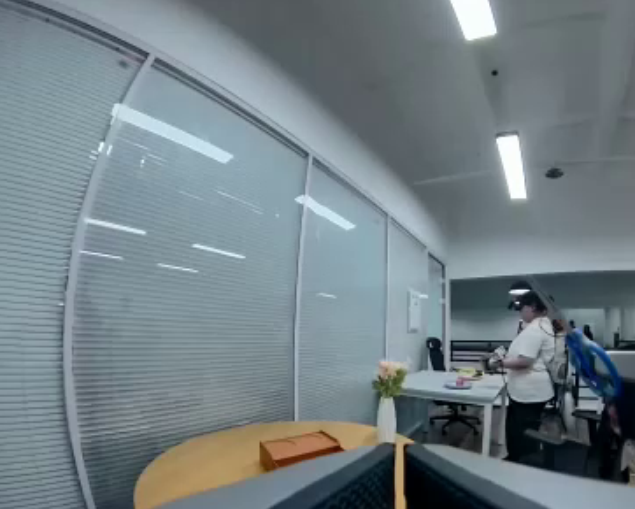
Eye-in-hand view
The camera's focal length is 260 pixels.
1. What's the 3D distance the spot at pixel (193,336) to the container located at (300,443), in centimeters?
67
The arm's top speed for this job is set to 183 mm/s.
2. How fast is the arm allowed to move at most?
183 mm/s
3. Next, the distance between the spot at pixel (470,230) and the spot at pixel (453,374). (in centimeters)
272
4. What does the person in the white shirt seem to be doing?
They seem to be standing at a white table and handling something with their hands.
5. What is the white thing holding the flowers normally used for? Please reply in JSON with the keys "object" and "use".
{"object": "vase", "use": "holding flowers"}
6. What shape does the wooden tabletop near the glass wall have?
It has a rounded, curved shape.
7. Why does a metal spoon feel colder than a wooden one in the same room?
Metal conducts heat away from your hand faster than wood does.
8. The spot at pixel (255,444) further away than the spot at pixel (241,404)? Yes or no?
no
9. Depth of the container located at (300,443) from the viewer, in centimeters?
78
